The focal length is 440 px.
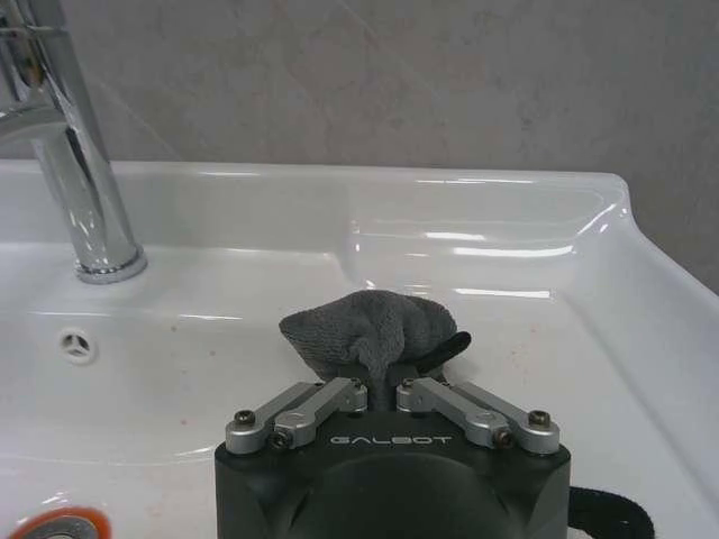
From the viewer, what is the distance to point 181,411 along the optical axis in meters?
0.315

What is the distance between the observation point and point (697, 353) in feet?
0.757

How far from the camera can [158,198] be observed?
1.175ft

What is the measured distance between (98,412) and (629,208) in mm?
426

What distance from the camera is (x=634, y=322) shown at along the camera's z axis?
27.0cm

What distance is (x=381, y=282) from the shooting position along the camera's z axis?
336 millimetres

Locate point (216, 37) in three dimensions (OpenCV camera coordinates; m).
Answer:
(-0.102, -0.174, 0.323)

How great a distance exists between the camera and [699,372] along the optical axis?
22.3 cm

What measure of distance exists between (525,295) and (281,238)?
0.197m

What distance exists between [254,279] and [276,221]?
5.3cm

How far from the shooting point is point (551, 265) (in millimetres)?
338

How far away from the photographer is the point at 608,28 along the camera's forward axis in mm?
310

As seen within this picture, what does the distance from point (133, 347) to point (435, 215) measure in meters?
0.243

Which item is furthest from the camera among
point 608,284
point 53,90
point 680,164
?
point 680,164

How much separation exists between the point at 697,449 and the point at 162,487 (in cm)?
32.1

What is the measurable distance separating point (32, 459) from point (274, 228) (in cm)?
25.0

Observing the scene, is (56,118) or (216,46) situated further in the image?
(216,46)

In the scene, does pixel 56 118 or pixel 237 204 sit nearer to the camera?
pixel 56 118

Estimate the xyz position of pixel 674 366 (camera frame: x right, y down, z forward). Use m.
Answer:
(0.172, 0.051, 0.234)

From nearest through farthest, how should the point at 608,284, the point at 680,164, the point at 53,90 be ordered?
1. the point at 53,90
2. the point at 608,284
3. the point at 680,164

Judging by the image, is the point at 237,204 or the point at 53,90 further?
the point at 237,204

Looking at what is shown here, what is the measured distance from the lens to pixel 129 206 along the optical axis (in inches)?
14.21

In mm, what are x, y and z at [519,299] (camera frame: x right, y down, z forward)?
(121, 20, 321)
